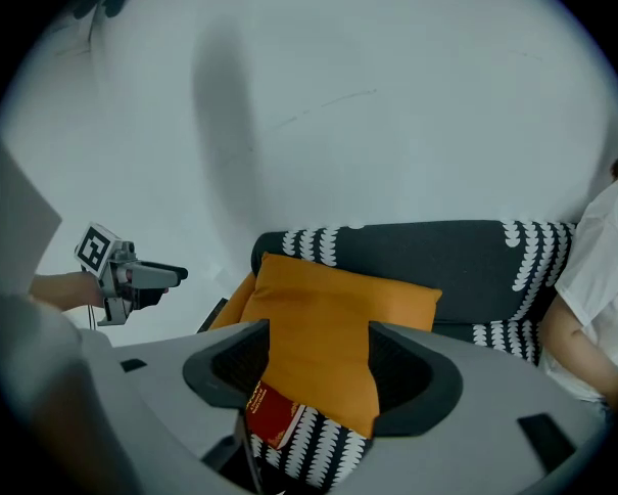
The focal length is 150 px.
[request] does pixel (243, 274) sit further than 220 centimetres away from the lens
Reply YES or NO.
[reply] NO
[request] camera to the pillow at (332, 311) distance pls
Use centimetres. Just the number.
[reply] 34
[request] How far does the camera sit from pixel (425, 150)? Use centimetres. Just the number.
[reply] 22
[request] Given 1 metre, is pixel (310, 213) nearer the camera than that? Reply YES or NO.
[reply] YES
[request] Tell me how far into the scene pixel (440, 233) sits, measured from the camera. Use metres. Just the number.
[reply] 0.28
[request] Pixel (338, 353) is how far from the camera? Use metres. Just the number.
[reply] 0.29
